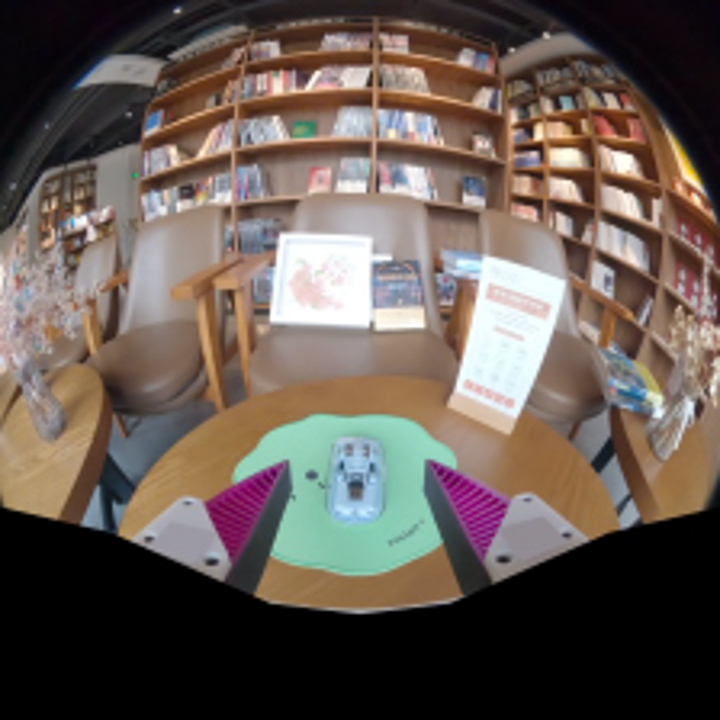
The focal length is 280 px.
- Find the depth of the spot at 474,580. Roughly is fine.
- 63 mm.
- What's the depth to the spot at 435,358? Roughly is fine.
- It's roughly 683 mm from the lens.
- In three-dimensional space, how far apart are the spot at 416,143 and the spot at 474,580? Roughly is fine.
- About 1867 mm apart.
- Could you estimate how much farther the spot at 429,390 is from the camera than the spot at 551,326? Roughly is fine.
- Roughly 159 mm.
